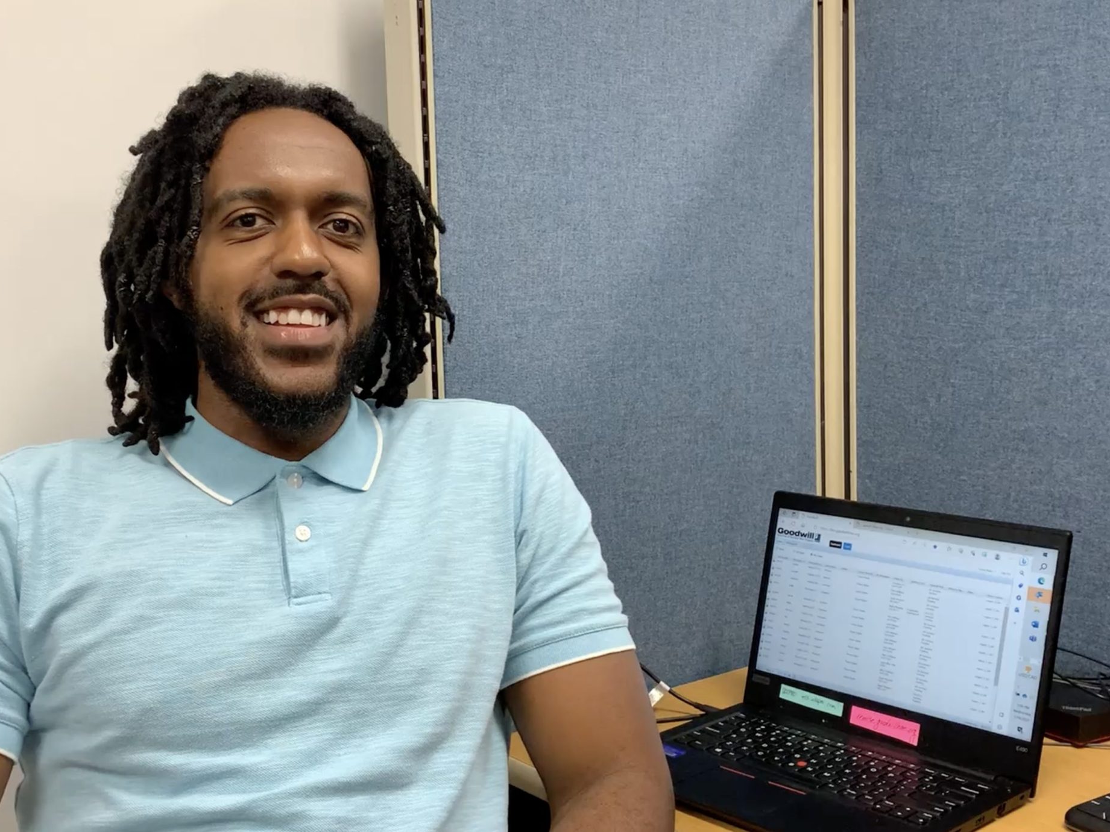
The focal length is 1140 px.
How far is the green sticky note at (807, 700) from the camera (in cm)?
127.9
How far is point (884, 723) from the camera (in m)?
1.206
